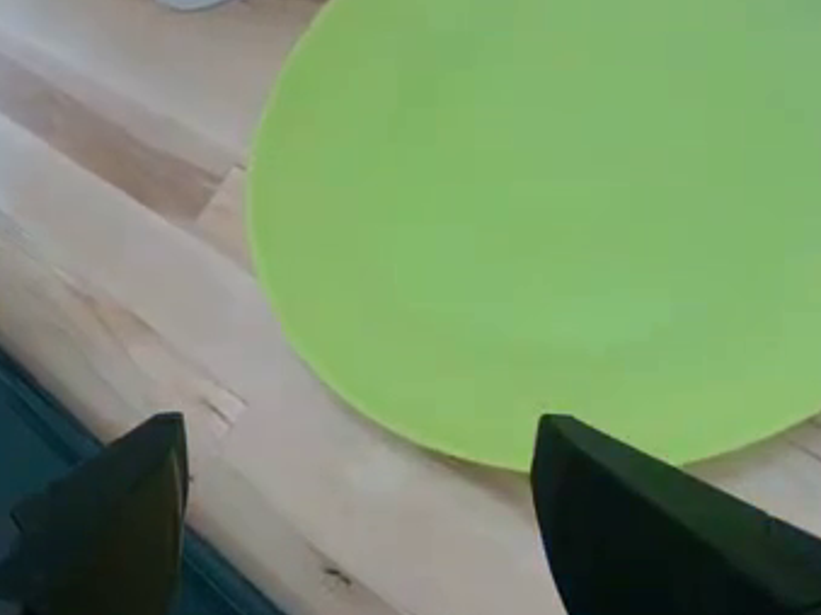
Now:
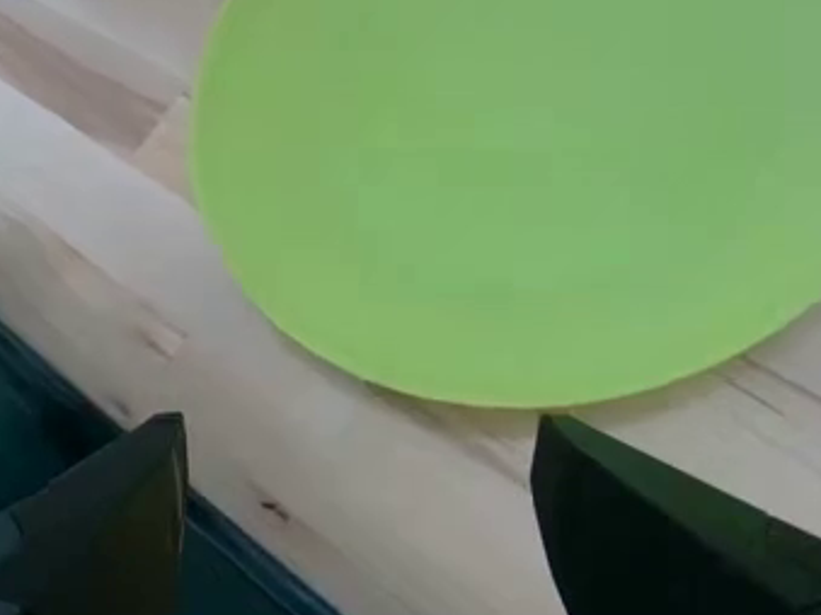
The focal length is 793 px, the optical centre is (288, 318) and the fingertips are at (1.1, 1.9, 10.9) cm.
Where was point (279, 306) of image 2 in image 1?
[337, 372]
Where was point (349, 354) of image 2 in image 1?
[403, 417]
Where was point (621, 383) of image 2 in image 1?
[687, 450]
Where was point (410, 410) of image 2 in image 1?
[472, 476]
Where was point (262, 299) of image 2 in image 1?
[321, 365]
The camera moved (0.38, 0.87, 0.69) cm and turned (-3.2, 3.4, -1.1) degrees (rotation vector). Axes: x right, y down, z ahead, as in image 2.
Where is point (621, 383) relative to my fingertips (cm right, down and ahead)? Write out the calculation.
In image 1: (687, 450)
Lens distortion: small
With the camera's turn undone = (687, 450) rotated by (3.2, -3.4, 1.1) degrees = (625, 409)
Disparity in y = 409 − 383 = 26 px
Pixels from centre = 409 − 318 = 91 px
Depth = (focal length × move down − pixels from centre × move ahead) / disparity = (793 × 0.87 − 91 × 0.69) / 26 = (689.91 − 62.79) / 26 = 627.12 / 26 = 24.1 cm
Right of the camera = (x − centre x) × depth / focal length = (621 − 288) × 24.1 / 793 = 10.1 cm
Down from the camera = (y − centre y) × depth / focal length = (383 − 318) × 24.1 / 793 = 2.0 cm
From the fingertips = (right, down, depth) − fingertips = (10.1, 2.0, 24.1) − (1.1, 1.9, 10.9) = (9.0, 0.1, 13.2) cm
Between the fingers? no
